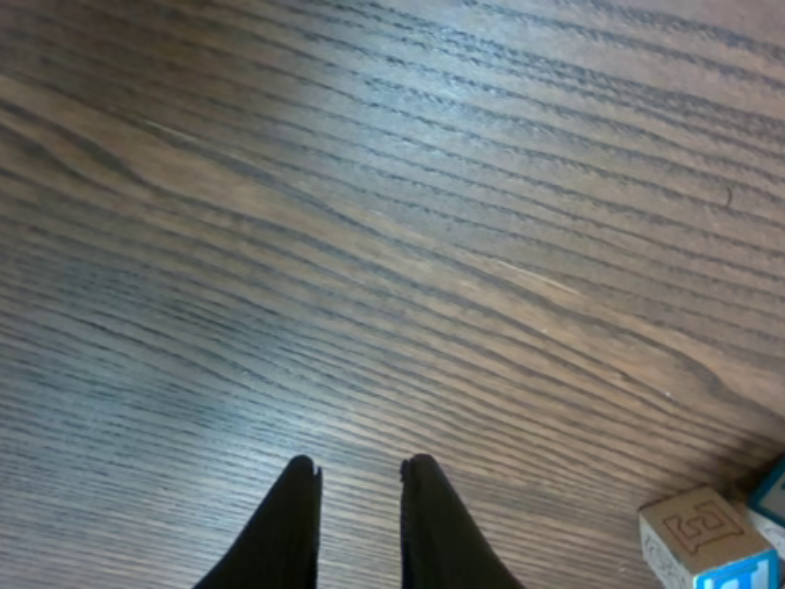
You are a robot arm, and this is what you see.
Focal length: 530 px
- Next target the block at x=705, y=550: what gripper-frame move gets the fingertips there, in inches? A rough figure will do. Format: JSON Count left and down and forward as positive.
- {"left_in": -5, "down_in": 3, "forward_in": 2}
